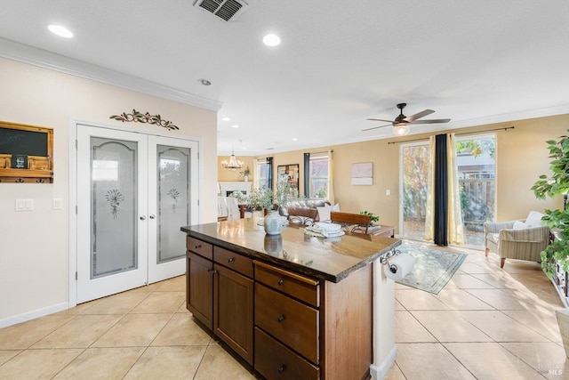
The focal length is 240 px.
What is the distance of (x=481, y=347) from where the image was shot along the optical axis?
2004mm

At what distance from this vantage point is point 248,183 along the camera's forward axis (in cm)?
969

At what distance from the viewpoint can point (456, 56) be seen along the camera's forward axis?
241 centimetres

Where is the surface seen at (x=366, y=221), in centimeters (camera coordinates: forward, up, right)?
(253, -33, 88)

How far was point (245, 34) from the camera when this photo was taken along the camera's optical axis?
6.81ft

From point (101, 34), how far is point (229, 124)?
122 inches

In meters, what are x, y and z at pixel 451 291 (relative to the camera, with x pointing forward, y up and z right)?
(3.04, -1.31, 2.15)

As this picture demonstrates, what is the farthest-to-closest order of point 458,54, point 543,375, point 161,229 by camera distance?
1. point 161,229
2. point 458,54
3. point 543,375

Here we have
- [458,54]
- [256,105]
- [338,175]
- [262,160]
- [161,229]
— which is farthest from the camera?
[262,160]

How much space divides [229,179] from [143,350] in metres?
8.08

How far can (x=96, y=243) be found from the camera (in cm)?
279

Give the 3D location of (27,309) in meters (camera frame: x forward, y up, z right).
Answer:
(2.37, -1.20, -2.59)

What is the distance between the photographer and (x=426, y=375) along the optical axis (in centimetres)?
171

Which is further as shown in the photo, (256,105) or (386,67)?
(256,105)

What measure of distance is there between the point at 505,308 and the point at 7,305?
5140 mm

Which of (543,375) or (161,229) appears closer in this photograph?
(543,375)

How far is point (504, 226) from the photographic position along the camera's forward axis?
13.8ft

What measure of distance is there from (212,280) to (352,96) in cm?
310

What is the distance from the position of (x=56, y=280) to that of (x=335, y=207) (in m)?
5.43

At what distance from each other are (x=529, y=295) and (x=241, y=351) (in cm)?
351

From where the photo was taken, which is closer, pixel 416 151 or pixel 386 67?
pixel 386 67

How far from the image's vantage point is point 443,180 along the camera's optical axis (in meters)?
5.04

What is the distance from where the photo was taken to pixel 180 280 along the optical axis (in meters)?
3.37
